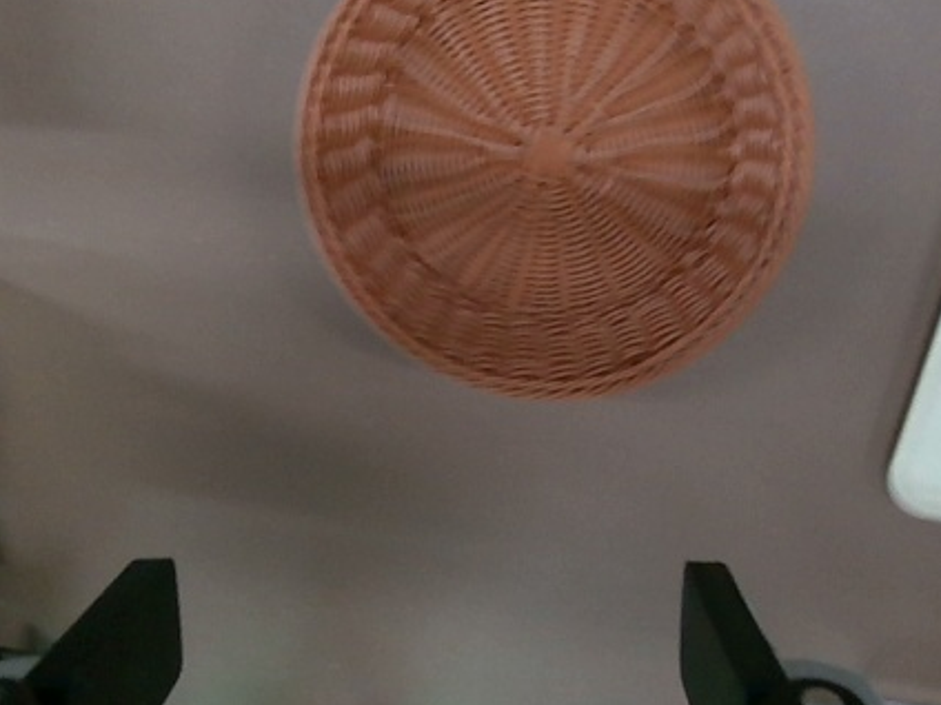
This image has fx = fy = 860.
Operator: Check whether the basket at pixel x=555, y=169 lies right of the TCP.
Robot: yes
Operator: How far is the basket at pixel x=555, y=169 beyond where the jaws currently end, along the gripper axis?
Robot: The basket at pixel x=555, y=169 is 0.39 meters ahead.
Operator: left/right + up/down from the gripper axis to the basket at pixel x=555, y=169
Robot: Move the gripper 0.05 meters to the right and 0.07 meters up.
